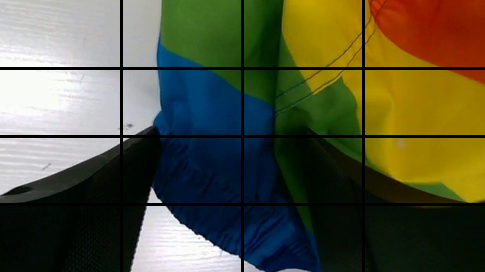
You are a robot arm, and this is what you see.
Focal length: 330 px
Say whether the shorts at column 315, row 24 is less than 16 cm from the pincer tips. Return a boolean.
true
